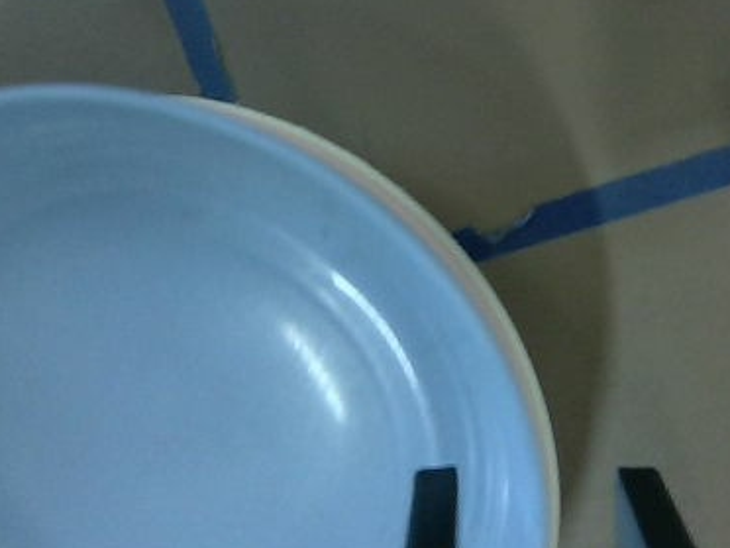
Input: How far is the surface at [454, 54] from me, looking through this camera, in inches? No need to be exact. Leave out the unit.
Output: 9
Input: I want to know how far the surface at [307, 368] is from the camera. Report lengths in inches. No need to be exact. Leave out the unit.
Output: 10
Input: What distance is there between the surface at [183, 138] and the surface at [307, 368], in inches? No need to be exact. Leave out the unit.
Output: 3
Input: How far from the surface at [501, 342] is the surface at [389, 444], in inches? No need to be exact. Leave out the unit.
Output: 2
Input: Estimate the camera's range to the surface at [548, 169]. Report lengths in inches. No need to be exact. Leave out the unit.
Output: 9
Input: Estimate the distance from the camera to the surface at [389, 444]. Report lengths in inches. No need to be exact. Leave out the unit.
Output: 10
